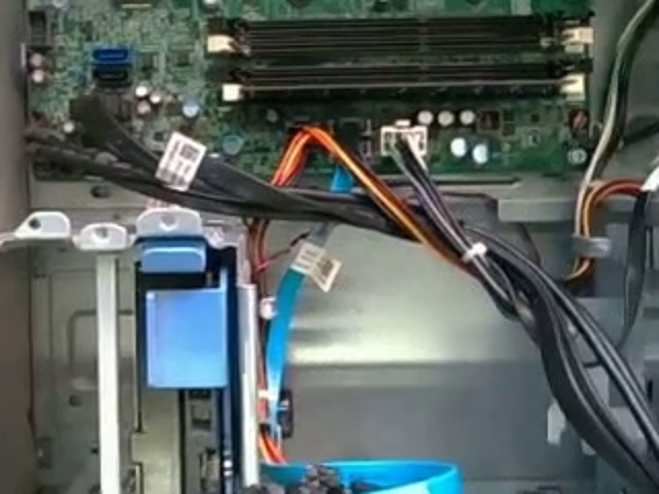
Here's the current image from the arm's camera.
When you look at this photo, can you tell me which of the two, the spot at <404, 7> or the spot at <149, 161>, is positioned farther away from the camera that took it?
the spot at <404, 7>
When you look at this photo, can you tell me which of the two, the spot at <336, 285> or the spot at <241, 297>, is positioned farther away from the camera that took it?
the spot at <336, 285>
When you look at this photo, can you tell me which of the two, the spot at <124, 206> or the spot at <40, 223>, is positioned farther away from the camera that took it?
the spot at <124, 206>
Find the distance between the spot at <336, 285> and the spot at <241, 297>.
15 cm
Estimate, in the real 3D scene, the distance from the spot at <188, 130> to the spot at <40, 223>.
14 cm
